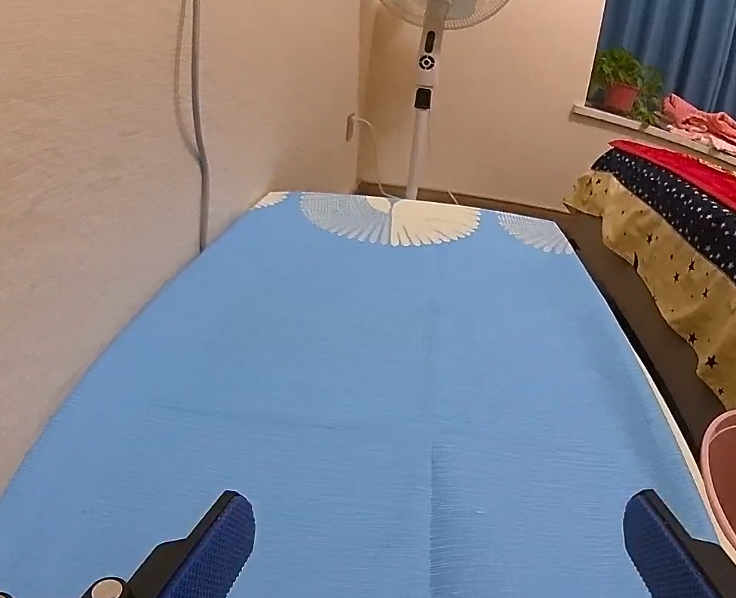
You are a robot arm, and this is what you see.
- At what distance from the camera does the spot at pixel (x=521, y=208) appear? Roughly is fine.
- The spot at pixel (x=521, y=208) appears at a camera distance of 167 cm.
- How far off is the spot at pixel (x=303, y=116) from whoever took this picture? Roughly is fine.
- Looking through the camera, the spot at pixel (x=303, y=116) is about 86 cm away.
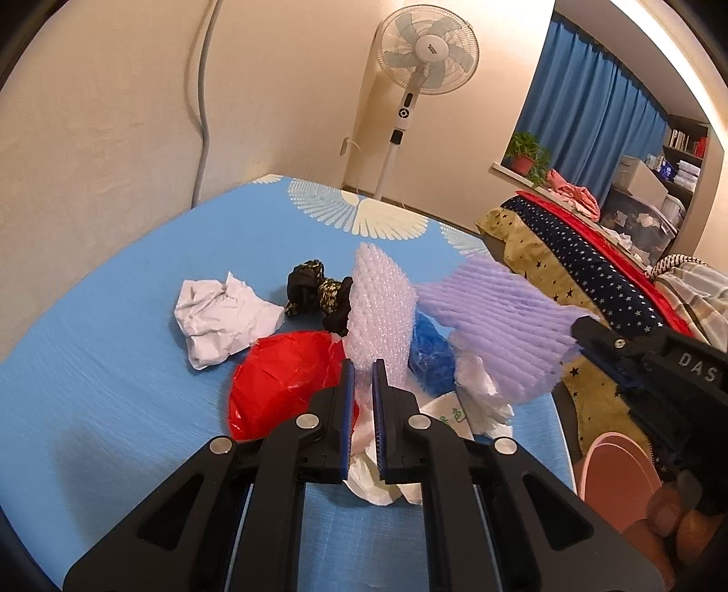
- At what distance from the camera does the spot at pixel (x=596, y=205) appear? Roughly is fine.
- The spot at pixel (x=596, y=205) appears at a camera distance of 127 cm.
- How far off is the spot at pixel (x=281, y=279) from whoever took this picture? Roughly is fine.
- Looking through the camera, the spot at pixel (x=281, y=279) is about 26 cm away.
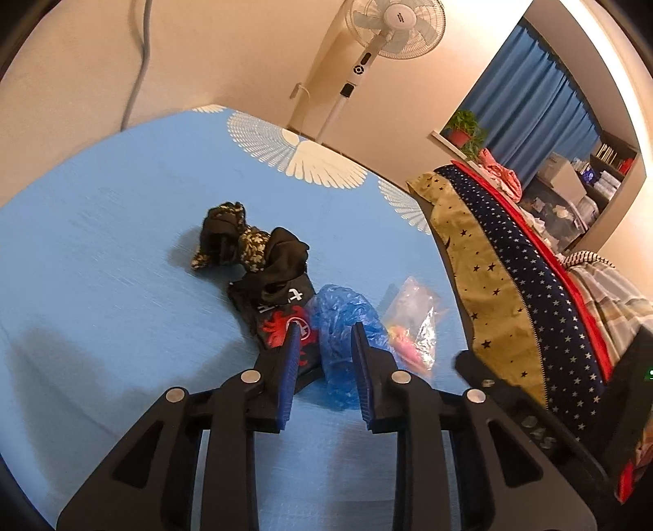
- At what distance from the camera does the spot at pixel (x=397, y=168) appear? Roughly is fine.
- The spot at pixel (x=397, y=168) appears at a camera distance of 139 cm.
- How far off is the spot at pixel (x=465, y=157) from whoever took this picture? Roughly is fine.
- Looking through the camera, the spot at pixel (x=465, y=157) is about 126 cm away.
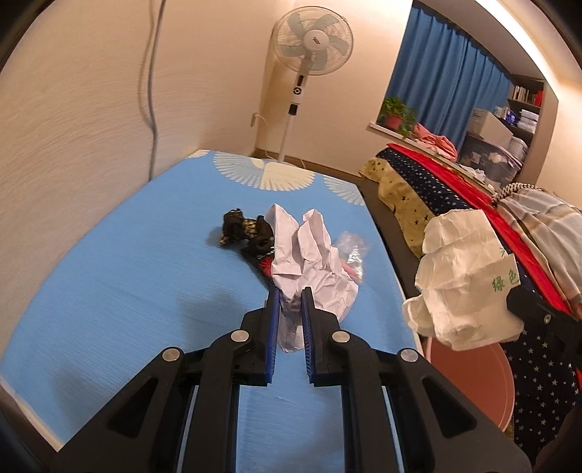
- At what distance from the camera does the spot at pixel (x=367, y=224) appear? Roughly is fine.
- The spot at pixel (x=367, y=224) appears at a camera distance of 43 cm.
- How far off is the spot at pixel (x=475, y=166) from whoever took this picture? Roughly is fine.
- Looking through the camera, the spot at pixel (x=475, y=166) is about 167 cm away.
